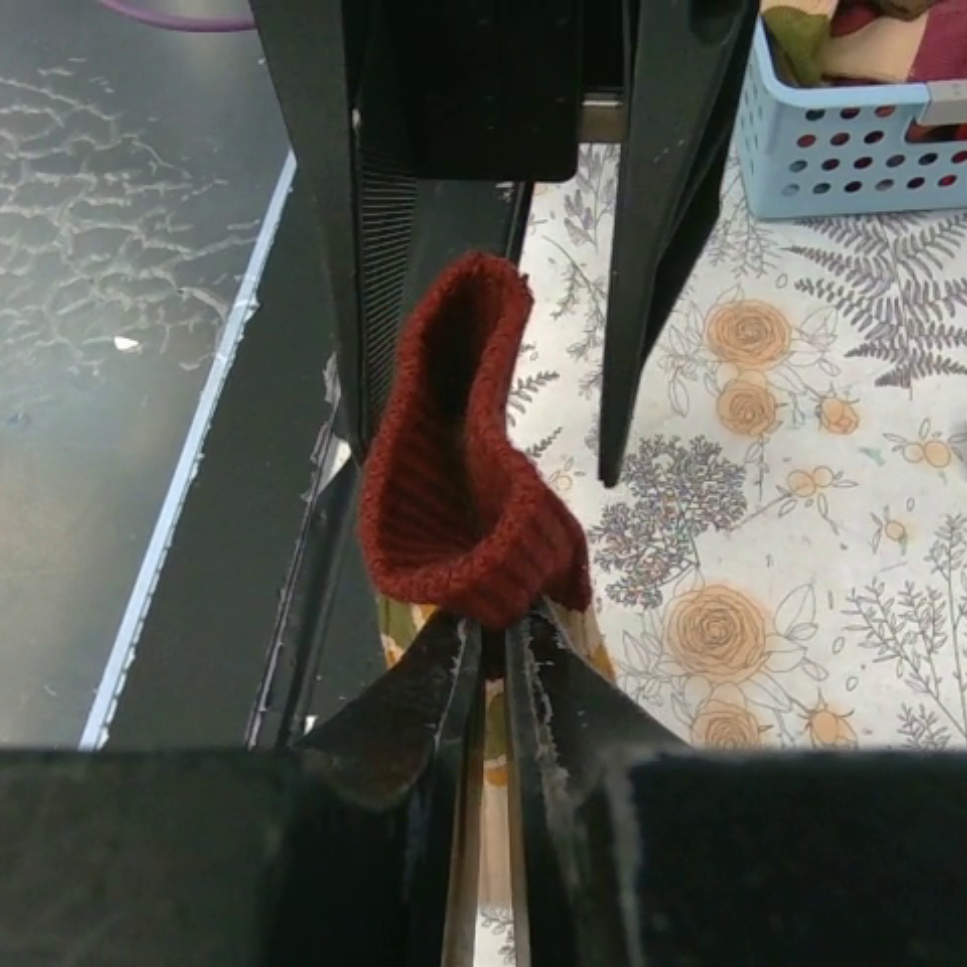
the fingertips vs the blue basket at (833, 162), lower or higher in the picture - Lower
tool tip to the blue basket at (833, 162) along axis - 28.9 centimeters
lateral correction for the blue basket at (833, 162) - Right 15.3 centimeters
